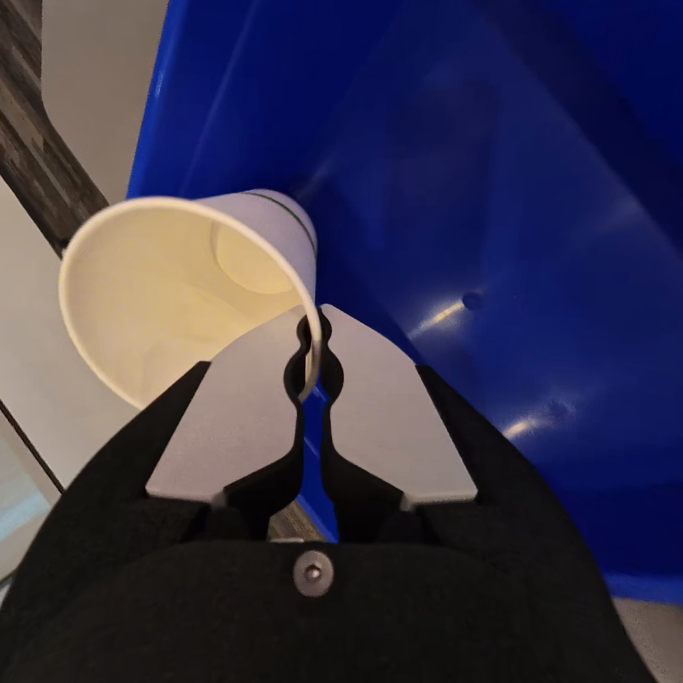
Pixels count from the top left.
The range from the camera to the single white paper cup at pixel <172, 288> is 15.0 centimetres.
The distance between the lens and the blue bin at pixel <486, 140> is 16.0 centimetres.
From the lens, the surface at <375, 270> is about 22.1 centimetres away.
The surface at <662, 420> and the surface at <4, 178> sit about 359.9 centimetres from each other.
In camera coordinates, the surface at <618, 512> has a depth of 19.3 centimetres.
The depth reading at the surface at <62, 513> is 5.7 centimetres.
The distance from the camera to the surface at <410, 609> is 4.8 centimetres.
